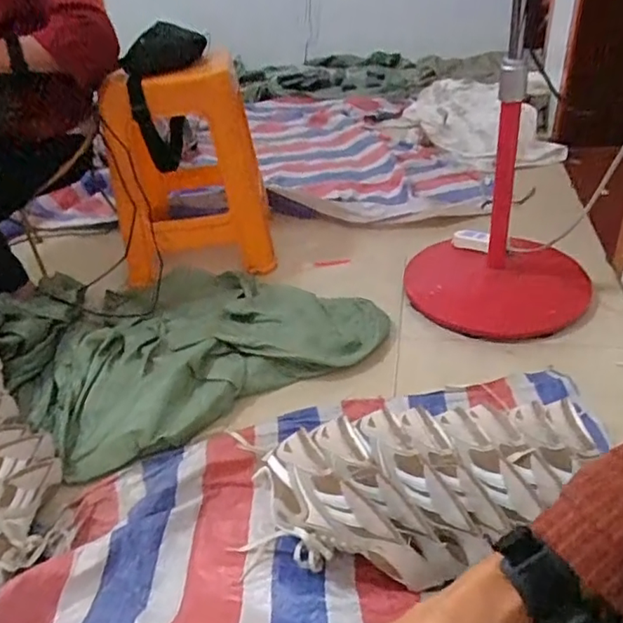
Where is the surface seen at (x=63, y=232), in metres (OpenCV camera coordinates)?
(-0.714, -0.227, 1.617)

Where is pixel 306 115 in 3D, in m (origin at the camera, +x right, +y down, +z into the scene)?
(-0.018, -0.766, 2.194)

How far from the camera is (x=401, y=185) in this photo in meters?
1.614

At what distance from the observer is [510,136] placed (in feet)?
3.281

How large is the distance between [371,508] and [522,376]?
0.445 meters

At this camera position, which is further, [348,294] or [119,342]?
[348,294]

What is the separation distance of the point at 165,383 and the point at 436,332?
0.524 metres

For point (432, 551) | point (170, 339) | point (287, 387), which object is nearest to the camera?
point (432, 551)

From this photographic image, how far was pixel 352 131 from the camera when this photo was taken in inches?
78.01

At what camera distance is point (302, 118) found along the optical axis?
2.178 meters

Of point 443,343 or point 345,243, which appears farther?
point 345,243

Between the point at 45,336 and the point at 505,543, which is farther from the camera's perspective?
the point at 45,336

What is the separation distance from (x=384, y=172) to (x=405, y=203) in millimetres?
250

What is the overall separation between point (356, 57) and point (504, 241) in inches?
61.13

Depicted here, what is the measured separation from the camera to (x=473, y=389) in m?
0.979

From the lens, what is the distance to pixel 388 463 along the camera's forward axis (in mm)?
729

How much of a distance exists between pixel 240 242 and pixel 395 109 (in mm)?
1026

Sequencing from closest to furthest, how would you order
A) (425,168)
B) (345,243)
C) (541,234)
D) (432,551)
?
1. (432,551)
2. (345,243)
3. (425,168)
4. (541,234)

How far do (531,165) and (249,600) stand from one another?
1.443 metres

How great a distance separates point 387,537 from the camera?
69.2 cm

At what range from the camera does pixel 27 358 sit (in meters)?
1.038

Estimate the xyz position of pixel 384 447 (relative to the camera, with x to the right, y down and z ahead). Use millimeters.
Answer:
(96, 178, 734)

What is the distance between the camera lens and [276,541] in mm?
793
